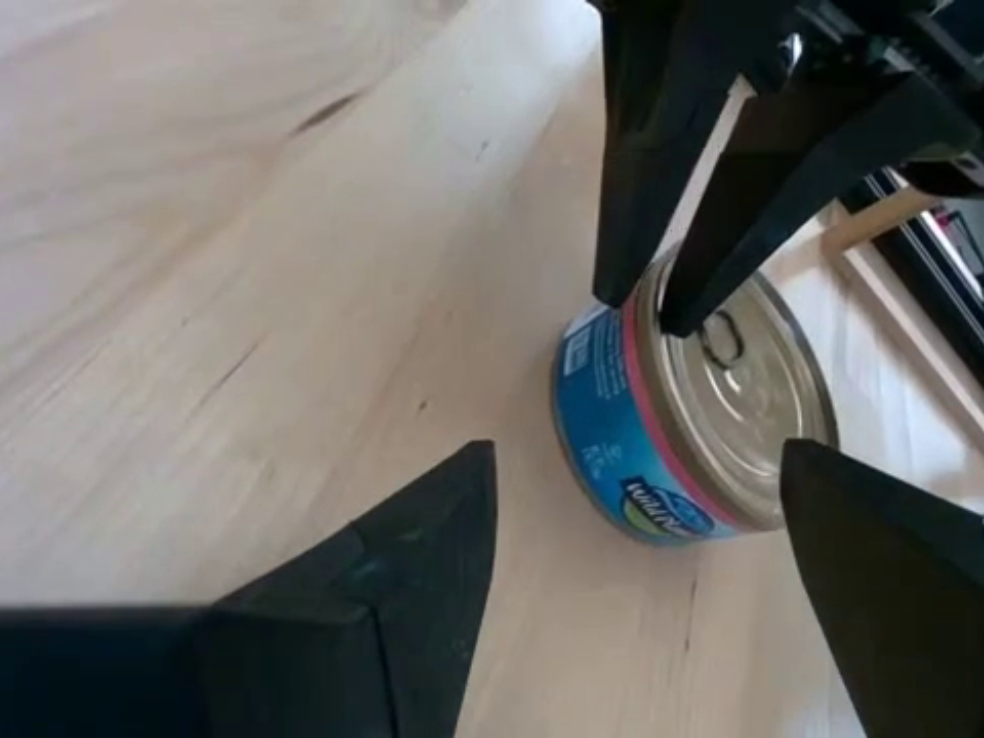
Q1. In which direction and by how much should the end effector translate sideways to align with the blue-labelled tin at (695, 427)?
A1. right: 20 mm

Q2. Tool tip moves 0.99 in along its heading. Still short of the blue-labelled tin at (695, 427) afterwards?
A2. yes

